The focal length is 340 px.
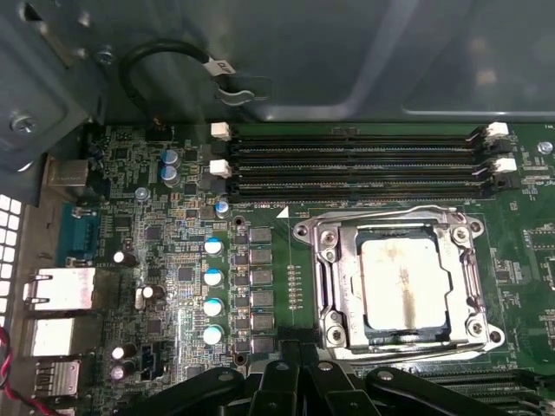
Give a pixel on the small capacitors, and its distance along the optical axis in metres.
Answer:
(214,276), 0.163 metres

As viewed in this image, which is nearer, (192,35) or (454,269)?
(192,35)

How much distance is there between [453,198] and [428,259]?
0.138ft

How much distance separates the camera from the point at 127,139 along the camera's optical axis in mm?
188

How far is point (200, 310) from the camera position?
16.6 cm

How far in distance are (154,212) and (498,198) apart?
0.189 m

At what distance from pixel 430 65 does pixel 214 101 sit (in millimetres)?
105

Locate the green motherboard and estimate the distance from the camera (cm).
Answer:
[130,157], 18.5 cm

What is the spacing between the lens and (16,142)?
0.117 metres

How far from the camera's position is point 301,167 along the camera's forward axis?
0.615ft

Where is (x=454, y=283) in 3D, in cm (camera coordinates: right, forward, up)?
(8.9, 17.0, -3.6)

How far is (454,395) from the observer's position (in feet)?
0.313

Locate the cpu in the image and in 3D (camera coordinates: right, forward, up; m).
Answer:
(402,286), at (0.061, 0.168, -0.036)

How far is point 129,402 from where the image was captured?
6.04 inches

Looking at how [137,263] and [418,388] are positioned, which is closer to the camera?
[418,388]

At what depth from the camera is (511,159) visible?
0.177 meters

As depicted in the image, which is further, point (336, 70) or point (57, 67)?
point (336, 70)

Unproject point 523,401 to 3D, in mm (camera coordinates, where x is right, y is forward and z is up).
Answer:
(116, 160, -90)

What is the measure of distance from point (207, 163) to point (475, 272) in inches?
5.94

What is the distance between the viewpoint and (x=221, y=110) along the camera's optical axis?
18.4 cm
